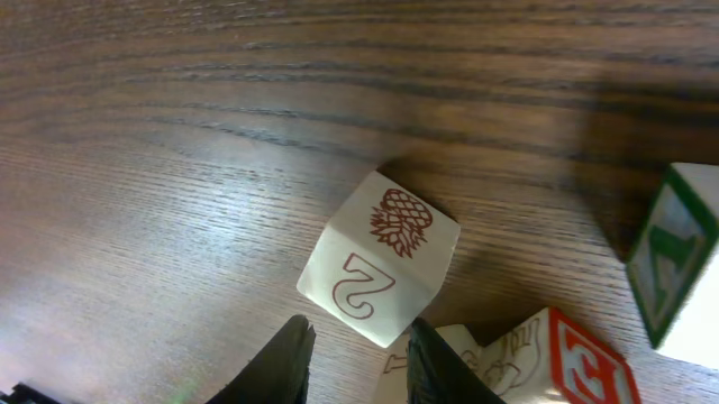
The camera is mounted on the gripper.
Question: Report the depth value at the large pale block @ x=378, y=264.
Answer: 3.5 inches

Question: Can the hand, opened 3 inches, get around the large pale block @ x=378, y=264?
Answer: yes

